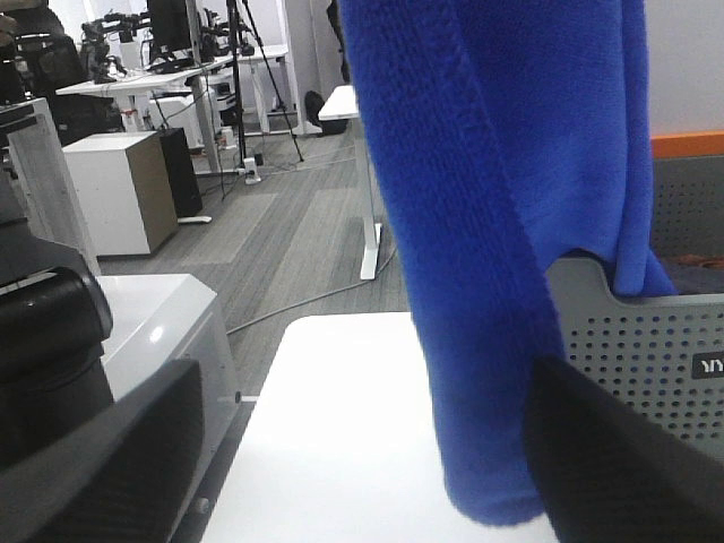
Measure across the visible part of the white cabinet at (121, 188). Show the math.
Actual size ≈ 52.4 cm
Opposite edges: (109, 134), (136, 254)
Size in the image = √((136 - 109)² + (254 - 134)²) = 123 px
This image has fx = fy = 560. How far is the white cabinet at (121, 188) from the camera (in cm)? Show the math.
Distance from the camera = focal length · actual size / size in the image = 560 · 52.4 / 123 = 238.6 cm
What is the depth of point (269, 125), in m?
3.743
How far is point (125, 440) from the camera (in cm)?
8.5
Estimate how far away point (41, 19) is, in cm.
303.6
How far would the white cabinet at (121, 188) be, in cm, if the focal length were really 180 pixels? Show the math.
Distance from the camera = focal length · actual size / size in the image = 180 · 52.4 / 123 = 76.7 cm
